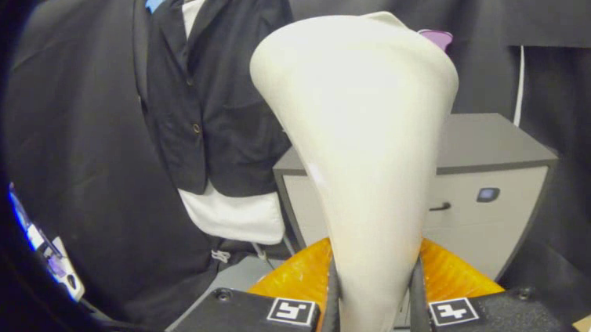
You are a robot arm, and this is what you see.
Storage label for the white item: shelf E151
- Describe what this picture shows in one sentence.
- A gripper with orange fingers holds a white object that flares out at the top, in front of a dark jacket, a cabinet and black fabric.
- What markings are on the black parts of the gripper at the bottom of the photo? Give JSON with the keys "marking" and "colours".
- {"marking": "square printed tags", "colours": ["black", "white"]}
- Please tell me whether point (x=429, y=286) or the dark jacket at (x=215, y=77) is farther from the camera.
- The dark jacket at (x=215, y=77).
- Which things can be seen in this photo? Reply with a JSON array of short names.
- ["white flared object", "gripper fingers", "dark jacket", "cabinet", "black curtain"]
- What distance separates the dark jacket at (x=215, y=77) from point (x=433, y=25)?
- 28.7 in.
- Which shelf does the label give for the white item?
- Shelf E151
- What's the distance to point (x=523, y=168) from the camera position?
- 13.8 in.
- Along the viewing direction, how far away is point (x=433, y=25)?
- 25.8 in.
